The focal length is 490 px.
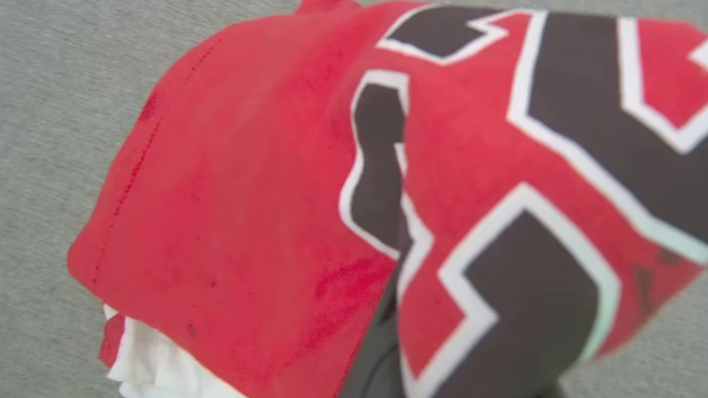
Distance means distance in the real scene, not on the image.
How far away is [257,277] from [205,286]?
0.02 meters

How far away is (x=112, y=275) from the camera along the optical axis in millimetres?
177

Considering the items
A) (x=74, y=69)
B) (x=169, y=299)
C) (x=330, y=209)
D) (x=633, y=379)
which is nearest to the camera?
(x=330, y=209)

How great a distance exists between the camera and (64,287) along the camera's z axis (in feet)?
0.73

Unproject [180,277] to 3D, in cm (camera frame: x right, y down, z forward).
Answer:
(-5.1, 2.4, 15.6)

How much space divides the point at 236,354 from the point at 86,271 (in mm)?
84

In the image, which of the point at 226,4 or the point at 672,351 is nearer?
the point at 672,351

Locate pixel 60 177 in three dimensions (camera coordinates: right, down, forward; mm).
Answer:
(-124, -9, 231)

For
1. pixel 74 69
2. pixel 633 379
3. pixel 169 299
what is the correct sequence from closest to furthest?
1. pixel 169 299
2. pixel 633 379
3. pixel 74 69

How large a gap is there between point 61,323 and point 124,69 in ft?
0.37

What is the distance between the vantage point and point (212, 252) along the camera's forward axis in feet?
0.48

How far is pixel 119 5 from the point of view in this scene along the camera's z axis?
0.820ft

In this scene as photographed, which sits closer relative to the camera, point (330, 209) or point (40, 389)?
point (330, 209)

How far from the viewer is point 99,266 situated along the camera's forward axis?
18.2cm

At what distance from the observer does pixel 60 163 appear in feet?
0.76

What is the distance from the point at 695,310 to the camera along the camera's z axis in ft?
0.68

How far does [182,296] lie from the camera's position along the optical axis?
6.11 inches

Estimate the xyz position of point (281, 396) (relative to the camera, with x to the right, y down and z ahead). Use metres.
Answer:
(-0.018, 0.050, 0.126)

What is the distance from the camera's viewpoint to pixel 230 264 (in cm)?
14.1

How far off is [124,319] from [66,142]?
91 millimetres

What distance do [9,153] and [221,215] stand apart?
14.5 cm

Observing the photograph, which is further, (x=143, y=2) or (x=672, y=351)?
(x=143, y=2)
